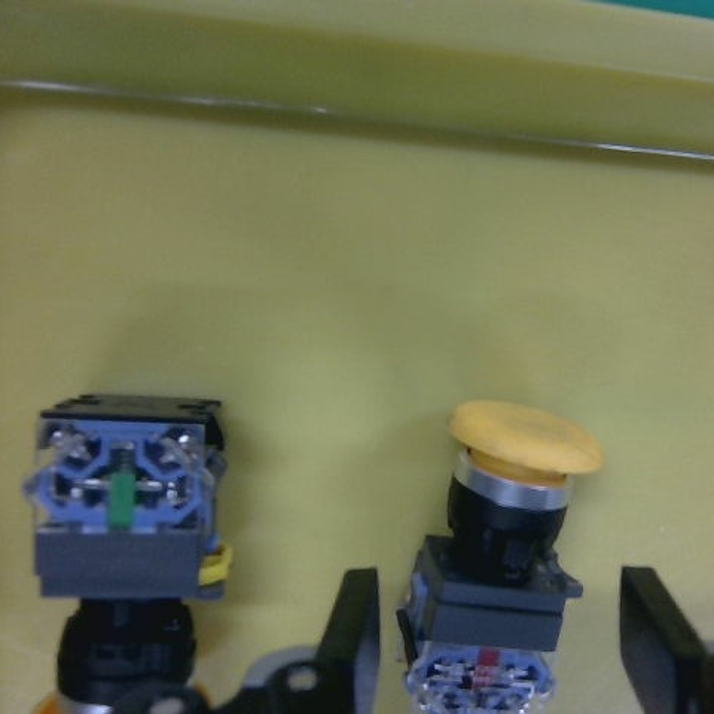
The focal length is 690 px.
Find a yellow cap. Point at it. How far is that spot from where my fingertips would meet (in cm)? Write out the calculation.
Where the fingertips would meet: at (500, 611), depth: about 16.0 cm
Yellow cap: at (519, 442), depth: about 16.5 cm
Ahead = object depth - fingertip depth = 16.5 - 16.0 = 0.5 cm
Right of the fingertips: about 0.5 cm
Down from the fingertips: about -3.8 cm
Total distance = sqrt(ahead^2 + right^2 + down^2) = sqrt(0.5^2 + 0.5^2 + (-3.8)^2) = 3.9 cm
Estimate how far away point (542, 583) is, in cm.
16.8
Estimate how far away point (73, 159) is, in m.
0.160
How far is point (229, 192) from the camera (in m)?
0.169
